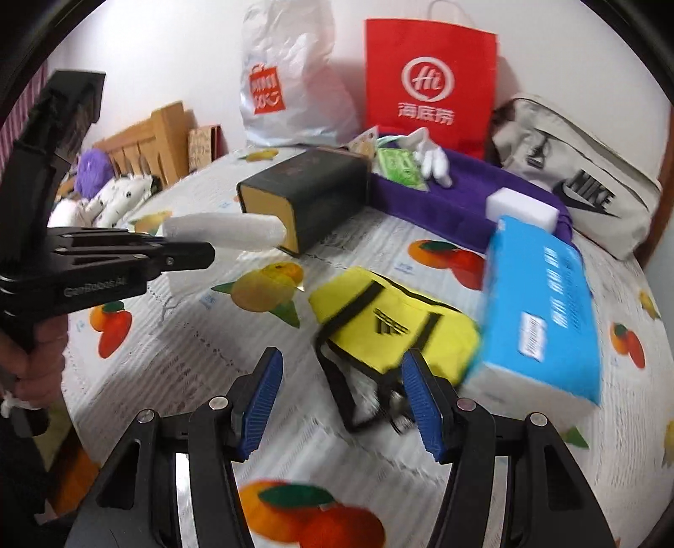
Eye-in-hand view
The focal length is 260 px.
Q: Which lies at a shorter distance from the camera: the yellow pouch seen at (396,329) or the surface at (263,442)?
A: surface at (263,442)
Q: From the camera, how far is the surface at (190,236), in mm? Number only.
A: 152
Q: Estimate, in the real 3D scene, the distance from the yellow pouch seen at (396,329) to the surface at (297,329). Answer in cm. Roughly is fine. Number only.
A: 7
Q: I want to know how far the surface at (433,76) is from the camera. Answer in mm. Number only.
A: 305
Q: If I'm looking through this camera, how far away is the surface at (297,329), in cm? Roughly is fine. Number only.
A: 18
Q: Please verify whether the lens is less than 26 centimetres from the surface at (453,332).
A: Yes
